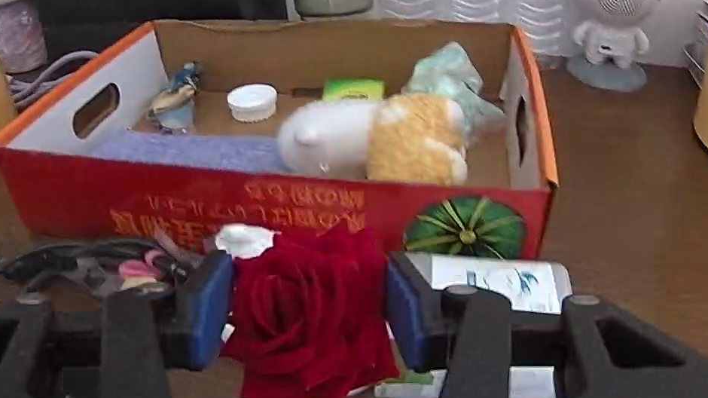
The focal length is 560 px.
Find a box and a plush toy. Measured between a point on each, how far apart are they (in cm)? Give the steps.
Box: pixel (68, 191), depth ~ 31.5 cm
Plush toy: pixel (407, 136), depth ~ 31.7 cm
Difference in the image plane ~ 20.3 cm
Depth difference = 31.7 - 31.5 = 0.2 cm
Total distance = sqrt(difference in the image plane**2 + depth difference**2) = sqrt(20.3**2 + 0.2**2) = 20.3 cm
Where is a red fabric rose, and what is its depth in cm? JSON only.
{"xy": [310, 334], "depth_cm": 12.0}
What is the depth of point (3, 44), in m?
0.622
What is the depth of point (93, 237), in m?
0.333
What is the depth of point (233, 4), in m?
0.498
